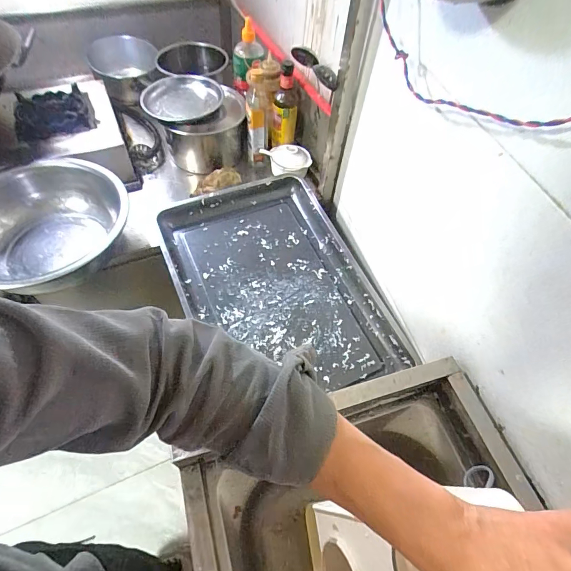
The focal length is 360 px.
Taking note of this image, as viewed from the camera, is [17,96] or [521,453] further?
[17,96]

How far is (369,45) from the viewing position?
668 millimetres

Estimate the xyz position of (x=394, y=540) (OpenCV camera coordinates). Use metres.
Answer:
(0.075, 0.175, 0.250)

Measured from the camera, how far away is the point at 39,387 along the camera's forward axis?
0.200m

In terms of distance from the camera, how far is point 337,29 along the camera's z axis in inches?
28.39

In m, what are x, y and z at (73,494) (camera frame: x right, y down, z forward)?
(-0.707, 0.696, 1.215)

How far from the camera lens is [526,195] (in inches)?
17.44

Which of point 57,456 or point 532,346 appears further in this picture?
point 57,456

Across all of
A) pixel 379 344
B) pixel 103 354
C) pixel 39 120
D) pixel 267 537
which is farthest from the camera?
pixel 39 120

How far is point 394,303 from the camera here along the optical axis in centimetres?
83.7

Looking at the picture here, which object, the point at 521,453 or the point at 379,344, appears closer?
the point at 521,453

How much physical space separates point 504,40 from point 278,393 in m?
0.515

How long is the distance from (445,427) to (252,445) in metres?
0.470

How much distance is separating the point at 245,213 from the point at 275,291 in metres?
0.230

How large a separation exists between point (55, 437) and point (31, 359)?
55 mm

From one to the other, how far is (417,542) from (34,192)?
94.9 centimetres

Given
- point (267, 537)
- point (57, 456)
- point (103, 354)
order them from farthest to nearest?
point (57, 456)
point (267, 537)
point (103, 354)

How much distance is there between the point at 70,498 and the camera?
3.979ft

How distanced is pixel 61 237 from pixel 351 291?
0.713 metres

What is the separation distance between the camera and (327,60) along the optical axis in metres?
0.833

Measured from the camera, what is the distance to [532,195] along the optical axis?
43.5 cm

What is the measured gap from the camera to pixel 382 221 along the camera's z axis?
2.974 feet

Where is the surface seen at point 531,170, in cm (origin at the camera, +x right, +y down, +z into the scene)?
(28.9, -13.6, 42.9)
